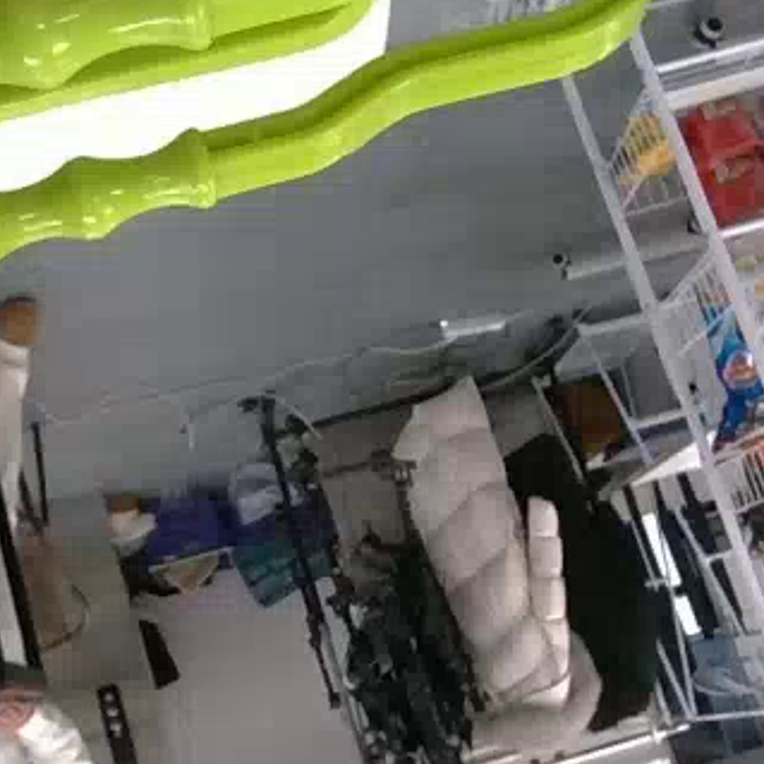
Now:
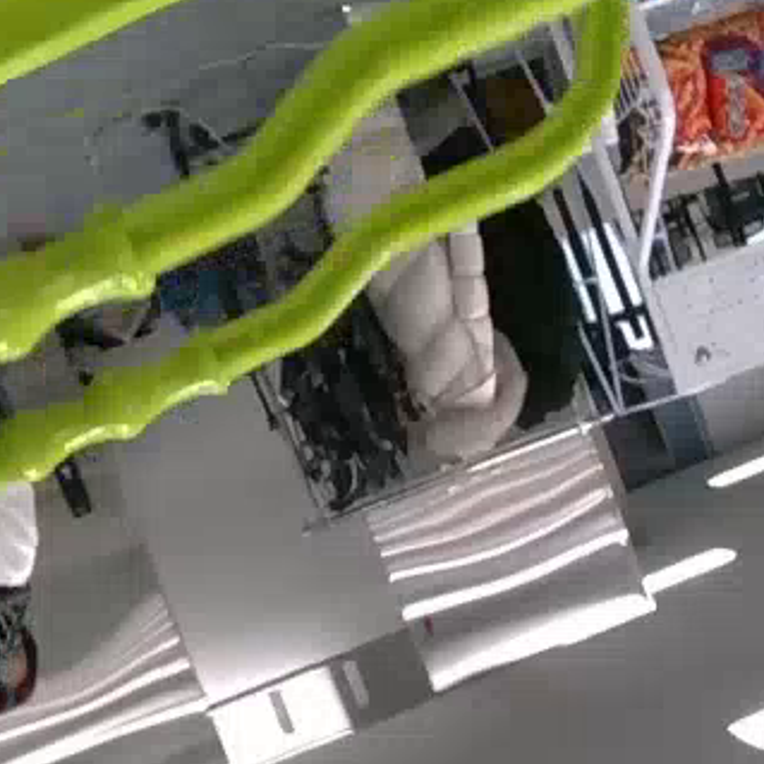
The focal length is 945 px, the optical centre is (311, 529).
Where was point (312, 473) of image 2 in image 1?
[371, 759]
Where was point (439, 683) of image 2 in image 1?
out of view
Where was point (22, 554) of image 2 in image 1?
out of view
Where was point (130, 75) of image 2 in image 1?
[236, 366]
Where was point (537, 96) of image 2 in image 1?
[615, 405]
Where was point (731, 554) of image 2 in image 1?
out of view
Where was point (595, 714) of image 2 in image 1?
out of view
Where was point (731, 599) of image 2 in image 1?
out of view
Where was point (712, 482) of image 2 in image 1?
out of view
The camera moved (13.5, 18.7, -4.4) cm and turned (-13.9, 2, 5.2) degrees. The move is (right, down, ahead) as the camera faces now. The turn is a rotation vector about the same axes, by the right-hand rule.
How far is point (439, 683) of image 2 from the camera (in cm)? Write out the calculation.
Match in image 1: out of view, so can't triangulate
Estimated depth ≈ 395.9 cm
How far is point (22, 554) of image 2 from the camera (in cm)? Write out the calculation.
Match in image 1: out of view, so can't triangulate
Estimated depth ≈ 229.4 cm
